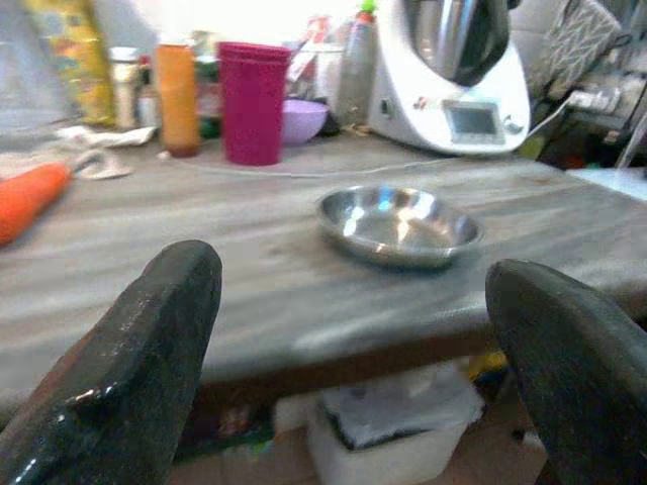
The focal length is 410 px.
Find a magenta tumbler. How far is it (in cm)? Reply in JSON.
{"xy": [250, 131], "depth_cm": 57.0}
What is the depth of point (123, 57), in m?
0.65
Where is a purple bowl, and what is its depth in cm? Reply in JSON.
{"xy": [304, 116], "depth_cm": 68.3}
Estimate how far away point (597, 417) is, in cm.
6.3
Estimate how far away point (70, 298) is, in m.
0.28
